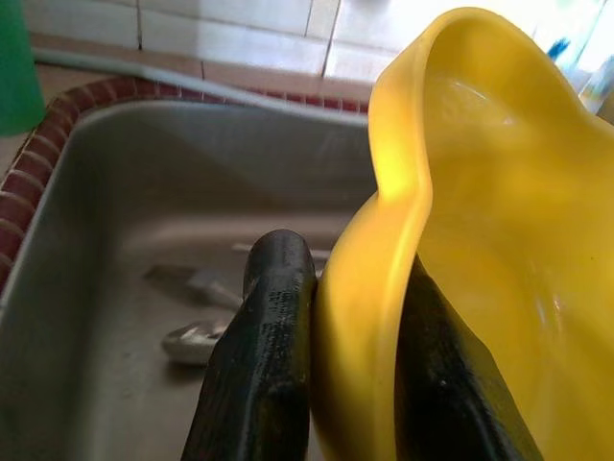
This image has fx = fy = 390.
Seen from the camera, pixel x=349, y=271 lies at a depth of 7 cm.
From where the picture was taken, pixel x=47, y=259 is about 20 cm away.
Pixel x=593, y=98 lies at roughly 46 cm from the camera.
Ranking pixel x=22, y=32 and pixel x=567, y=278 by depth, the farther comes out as pixel x=22, y=32.
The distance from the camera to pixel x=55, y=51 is 30 cm.
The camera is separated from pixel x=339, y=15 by 39 cm.
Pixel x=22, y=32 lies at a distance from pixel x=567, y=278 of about 29 cm.
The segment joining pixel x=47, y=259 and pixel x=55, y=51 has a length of 19 cm.
